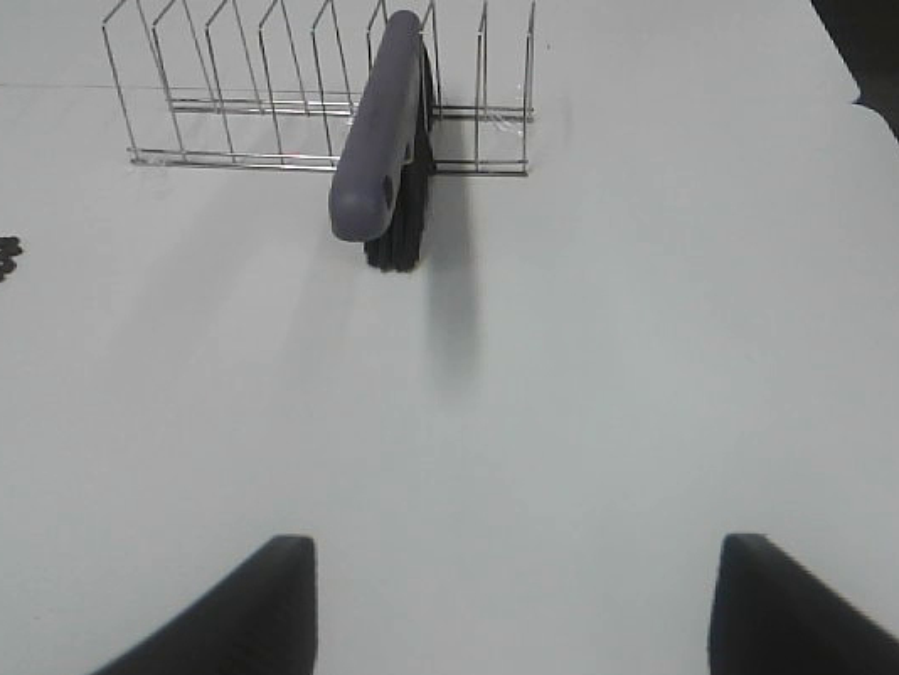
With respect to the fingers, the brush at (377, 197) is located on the left.
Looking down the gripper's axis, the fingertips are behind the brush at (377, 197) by 0.291 meters.
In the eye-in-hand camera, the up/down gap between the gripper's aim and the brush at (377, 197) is 0.010 meters up.
